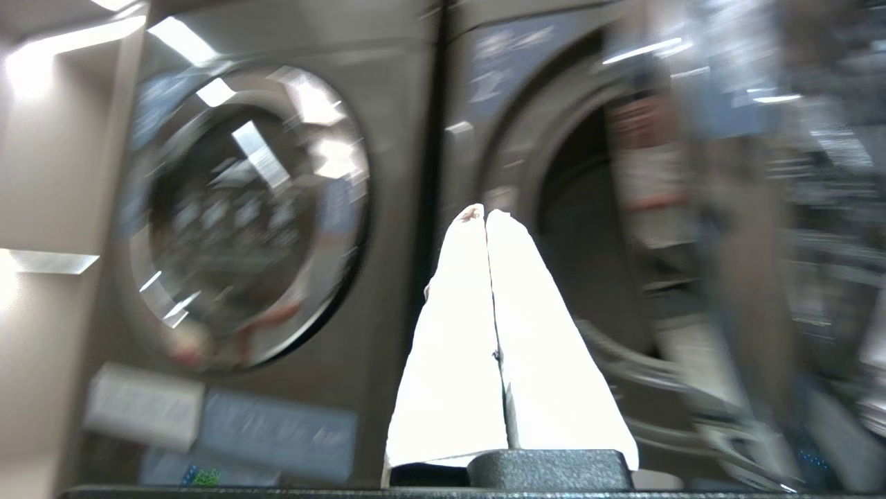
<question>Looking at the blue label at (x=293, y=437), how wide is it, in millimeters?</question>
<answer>104 millimeters</answer>
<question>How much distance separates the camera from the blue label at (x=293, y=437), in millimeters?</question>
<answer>716 millimeters</answer>
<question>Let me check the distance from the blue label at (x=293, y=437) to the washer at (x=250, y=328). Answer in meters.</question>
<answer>0.210 meters</answer>
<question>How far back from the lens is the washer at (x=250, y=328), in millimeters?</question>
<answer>804 millimeters</answer>
